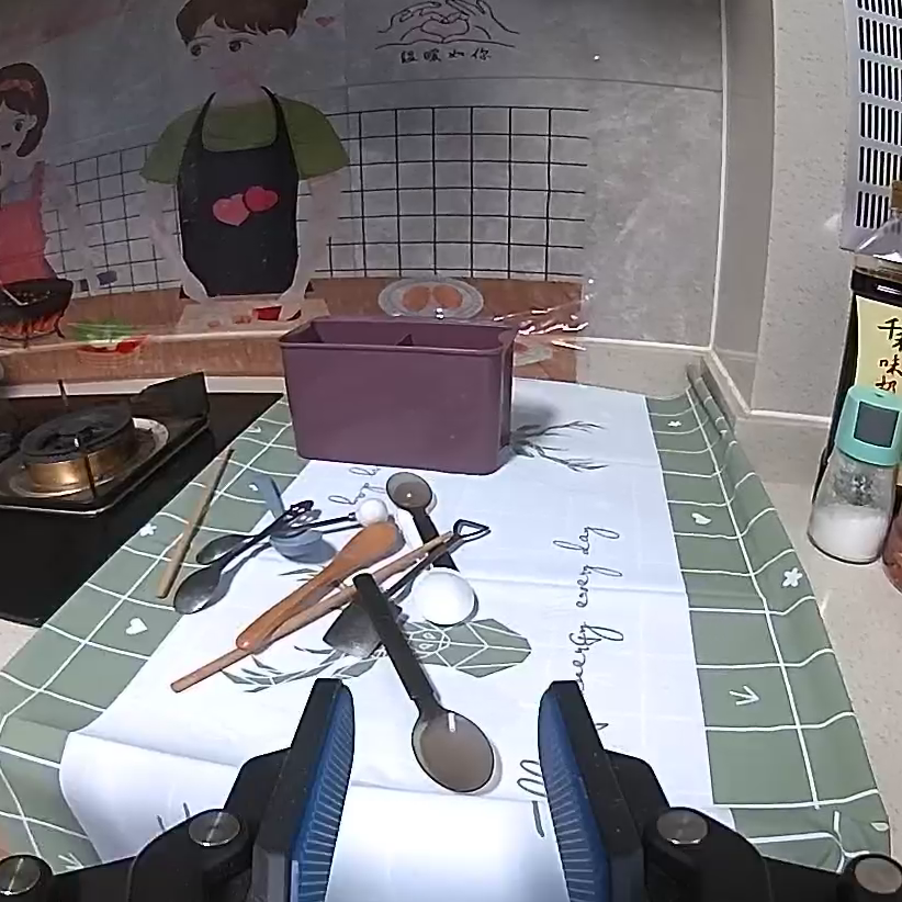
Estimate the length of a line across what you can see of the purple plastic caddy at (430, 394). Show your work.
True size ≈ 18.5 cm
Opposite edges: (288, 389), (509, 397)
Size in the image = √((509 - 288)² + (397 - 389)²) = 221 px
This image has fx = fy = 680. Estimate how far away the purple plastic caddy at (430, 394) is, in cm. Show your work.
Depth = focal length · true size / size in the image = 680 · 18.5 / 221 = 56.9 cm
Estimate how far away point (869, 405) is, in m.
0.377
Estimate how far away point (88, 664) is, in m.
0.348
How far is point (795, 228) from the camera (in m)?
0.443
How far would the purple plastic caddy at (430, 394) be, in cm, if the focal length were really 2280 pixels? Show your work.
Depth = focal length · true size / size in the image = 2280 · 18.5 / 221 = 190.9 cm
